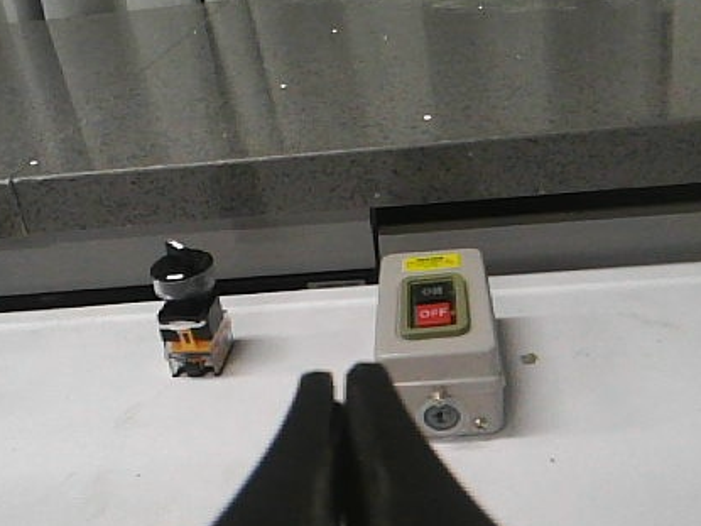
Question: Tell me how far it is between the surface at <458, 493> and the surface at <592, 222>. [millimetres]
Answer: Roughly 453 mm.

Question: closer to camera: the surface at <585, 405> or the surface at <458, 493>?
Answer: The surface at <458, 493>.

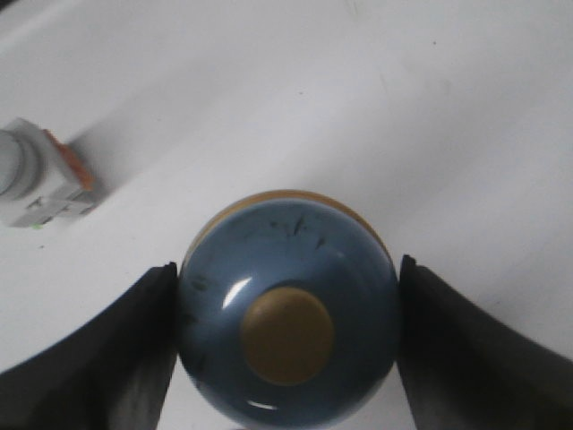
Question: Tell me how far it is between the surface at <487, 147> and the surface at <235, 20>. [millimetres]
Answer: Roughly 152 mm.

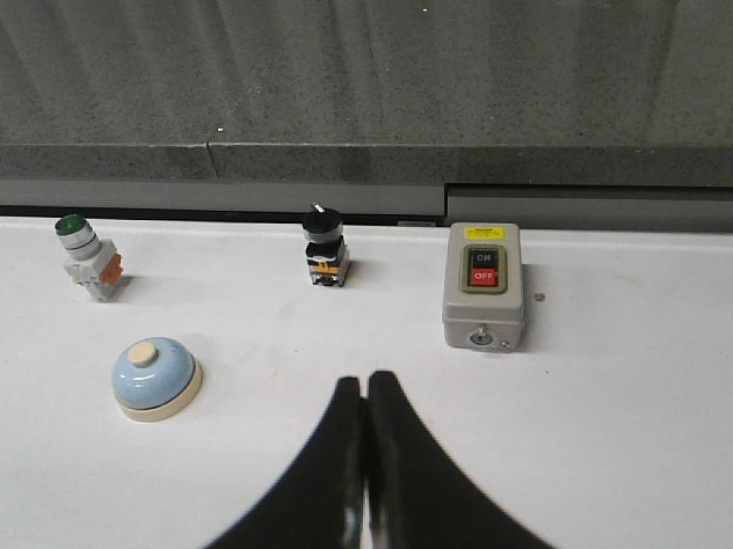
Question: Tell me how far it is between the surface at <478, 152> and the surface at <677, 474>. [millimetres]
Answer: Roughly 281 mm.

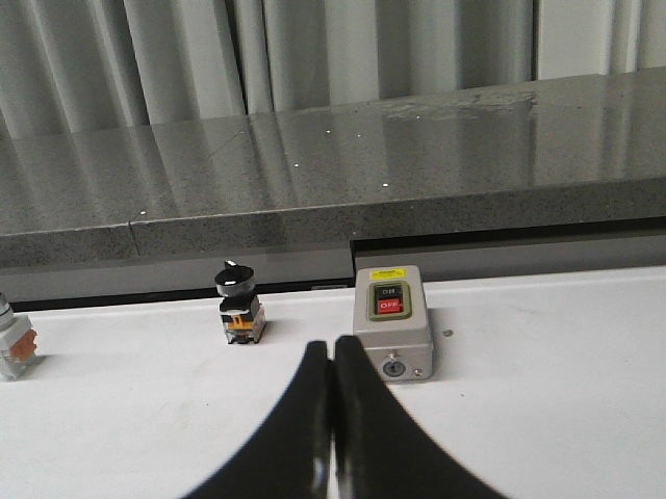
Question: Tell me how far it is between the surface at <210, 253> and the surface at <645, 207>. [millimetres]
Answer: Roughly 419 mm.

